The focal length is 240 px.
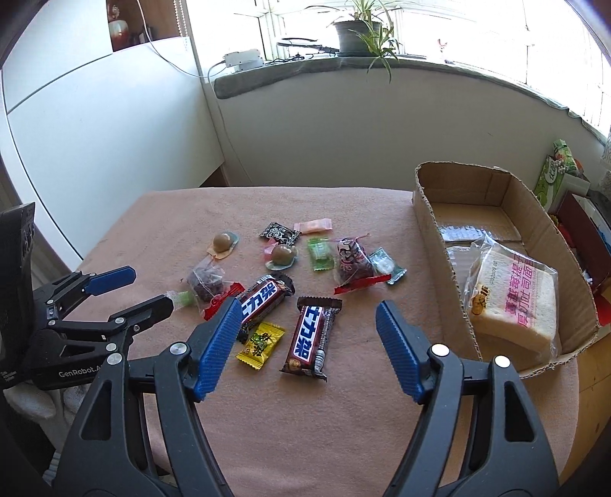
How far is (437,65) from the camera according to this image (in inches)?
16.48

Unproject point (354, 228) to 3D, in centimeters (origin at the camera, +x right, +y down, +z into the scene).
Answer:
(5.9, -1.6, 28.6)

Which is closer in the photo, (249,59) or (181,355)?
(181,355)

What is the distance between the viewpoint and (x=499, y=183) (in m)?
0.247

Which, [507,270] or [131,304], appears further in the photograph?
[131,304]

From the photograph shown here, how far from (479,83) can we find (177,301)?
2.675 ft

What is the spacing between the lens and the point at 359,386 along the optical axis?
0.516 feet

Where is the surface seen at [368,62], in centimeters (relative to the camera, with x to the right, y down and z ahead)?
(16.3, -47.2, 47.5)

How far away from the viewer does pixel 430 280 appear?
0.216 m

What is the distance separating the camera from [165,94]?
49.0cm

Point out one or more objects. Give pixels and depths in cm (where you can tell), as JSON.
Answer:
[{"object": "yellow candy", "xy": [260, 345], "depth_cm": 18.8}, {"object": "bread", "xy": [511, 301]}, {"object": "box", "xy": [424, 214]}]

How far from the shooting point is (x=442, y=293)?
17.7 cm

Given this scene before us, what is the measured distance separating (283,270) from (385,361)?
0.144 meters

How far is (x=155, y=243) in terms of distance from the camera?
0.327 meters

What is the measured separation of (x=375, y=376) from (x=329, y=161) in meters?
0.666

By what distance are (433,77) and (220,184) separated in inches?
33.29

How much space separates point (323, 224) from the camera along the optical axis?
11.56 inches

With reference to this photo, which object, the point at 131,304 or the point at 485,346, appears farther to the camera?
the point at 131,304
